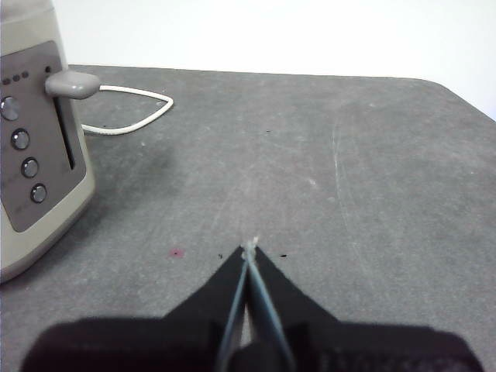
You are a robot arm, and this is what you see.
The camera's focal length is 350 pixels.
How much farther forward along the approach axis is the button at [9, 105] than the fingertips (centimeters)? 9.7 centimeters
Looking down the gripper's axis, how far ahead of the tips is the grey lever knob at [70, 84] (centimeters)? 12.4 centimeters
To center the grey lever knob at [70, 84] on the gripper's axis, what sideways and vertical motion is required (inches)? Left 4.7 inches, up 2.0 inches
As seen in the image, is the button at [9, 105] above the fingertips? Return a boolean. True
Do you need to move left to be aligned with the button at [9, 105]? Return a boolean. True
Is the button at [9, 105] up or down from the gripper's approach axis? Up
